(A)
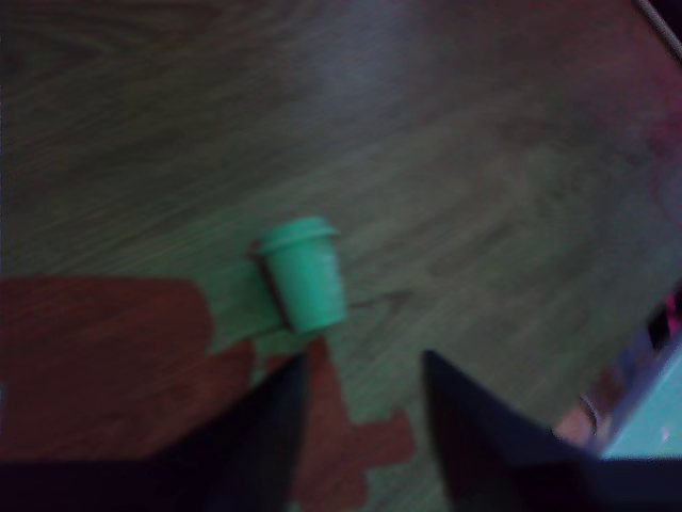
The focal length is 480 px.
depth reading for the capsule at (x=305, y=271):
191 millimetres
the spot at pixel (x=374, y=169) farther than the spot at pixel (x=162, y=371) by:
77 millimetres
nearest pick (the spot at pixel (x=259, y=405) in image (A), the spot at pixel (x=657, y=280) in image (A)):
the spot at pixel (x=259, y=405) in image (A)
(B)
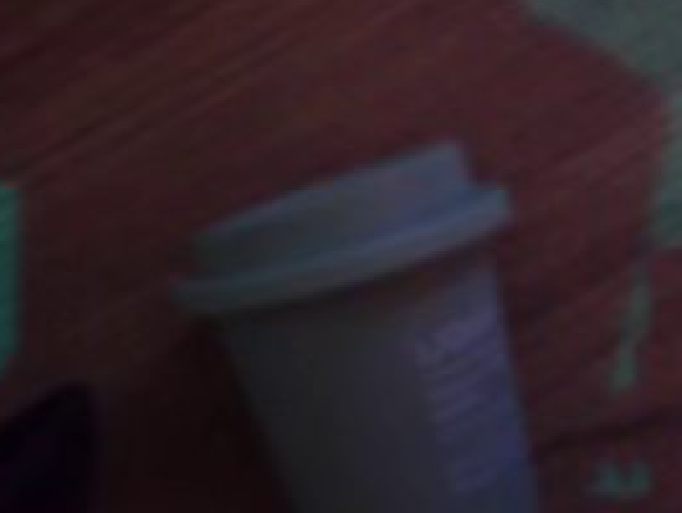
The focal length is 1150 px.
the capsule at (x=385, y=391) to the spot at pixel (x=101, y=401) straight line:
42 millimetres
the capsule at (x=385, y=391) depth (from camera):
112 millimetres
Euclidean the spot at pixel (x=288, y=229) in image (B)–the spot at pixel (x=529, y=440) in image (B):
50 millimetres
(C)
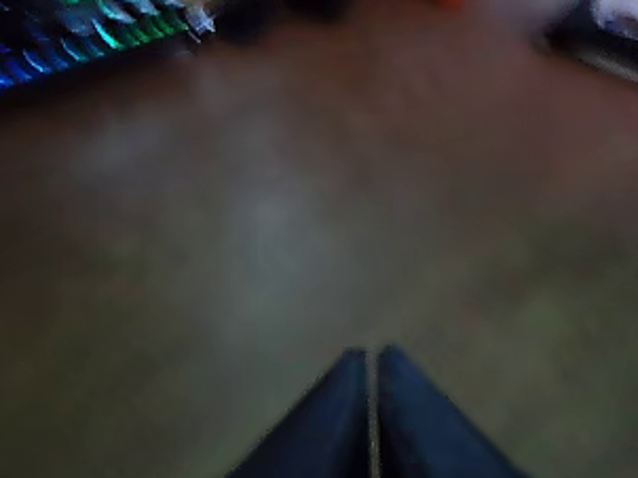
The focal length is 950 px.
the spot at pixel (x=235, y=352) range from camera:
395 millimetres
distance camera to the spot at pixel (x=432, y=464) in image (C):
95 millimetres
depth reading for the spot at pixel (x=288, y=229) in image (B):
110 millimetres
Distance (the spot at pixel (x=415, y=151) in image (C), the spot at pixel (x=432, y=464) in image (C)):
442 millimetres
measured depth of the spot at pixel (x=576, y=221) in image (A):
305 millimetres
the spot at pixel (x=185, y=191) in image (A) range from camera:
221 millimetres
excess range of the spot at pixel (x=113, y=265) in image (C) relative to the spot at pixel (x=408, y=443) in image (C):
327 millimetres
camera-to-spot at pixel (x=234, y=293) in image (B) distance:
110 millimetres
